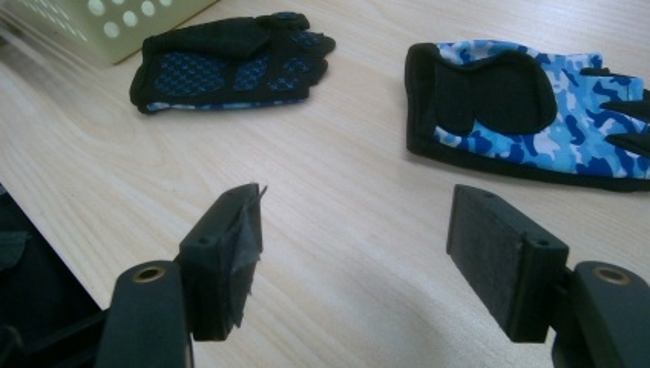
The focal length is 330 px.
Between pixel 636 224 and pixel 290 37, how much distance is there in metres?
0.210

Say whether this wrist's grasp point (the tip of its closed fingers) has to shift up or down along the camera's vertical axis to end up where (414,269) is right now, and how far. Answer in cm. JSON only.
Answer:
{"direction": "down", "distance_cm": 2.9}

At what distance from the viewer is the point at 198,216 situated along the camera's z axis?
16.1 centimetres

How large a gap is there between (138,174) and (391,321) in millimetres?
149

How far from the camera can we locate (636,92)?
0.562 ft

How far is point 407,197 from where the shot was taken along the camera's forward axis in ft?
0.517

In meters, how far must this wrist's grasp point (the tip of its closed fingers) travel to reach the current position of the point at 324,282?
0.045

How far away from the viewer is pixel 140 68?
8.35 inches

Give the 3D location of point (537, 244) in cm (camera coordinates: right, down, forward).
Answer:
(4.2, 1.2, 6.6)

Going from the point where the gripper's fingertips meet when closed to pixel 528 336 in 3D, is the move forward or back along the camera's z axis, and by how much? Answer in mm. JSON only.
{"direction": "back", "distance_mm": 42}

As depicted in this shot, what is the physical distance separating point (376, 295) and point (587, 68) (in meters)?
0.174

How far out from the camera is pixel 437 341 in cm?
12.3

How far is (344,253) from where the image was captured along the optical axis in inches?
5.71

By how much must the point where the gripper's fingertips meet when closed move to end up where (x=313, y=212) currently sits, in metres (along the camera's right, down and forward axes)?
(-0.014, 0.007, 0.045)

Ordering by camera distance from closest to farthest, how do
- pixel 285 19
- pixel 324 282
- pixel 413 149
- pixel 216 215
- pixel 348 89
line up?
1. pixel 216 215
2. pixel 324 282
3. pixel 413 149
4. pixel 348 89
5. pixel 285 19

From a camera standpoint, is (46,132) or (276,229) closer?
(276,229)

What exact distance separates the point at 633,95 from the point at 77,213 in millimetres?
292

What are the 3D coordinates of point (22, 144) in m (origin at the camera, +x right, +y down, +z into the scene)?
(-0.184, -0.024, 0.201)

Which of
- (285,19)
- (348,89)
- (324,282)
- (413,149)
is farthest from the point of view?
(285,19)

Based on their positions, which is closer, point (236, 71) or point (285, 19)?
point (236, 71)

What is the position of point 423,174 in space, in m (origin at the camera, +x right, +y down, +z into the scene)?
(0.049, -0.005, 0.164)

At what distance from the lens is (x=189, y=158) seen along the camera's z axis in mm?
183

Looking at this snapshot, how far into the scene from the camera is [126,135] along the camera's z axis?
0.197 metres

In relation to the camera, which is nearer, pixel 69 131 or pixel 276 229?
pixel 276 229

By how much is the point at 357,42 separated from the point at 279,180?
4.70 inches

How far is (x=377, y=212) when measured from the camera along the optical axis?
155 mm

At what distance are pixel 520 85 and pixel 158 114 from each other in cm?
20.8
